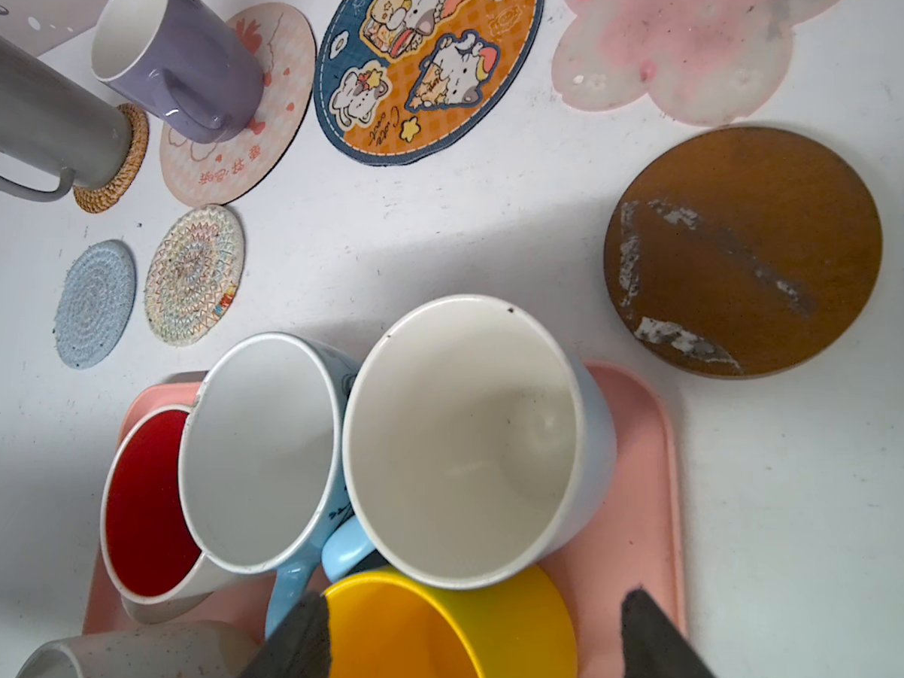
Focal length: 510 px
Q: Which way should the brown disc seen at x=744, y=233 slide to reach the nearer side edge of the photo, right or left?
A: right
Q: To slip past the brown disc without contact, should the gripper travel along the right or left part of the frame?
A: left
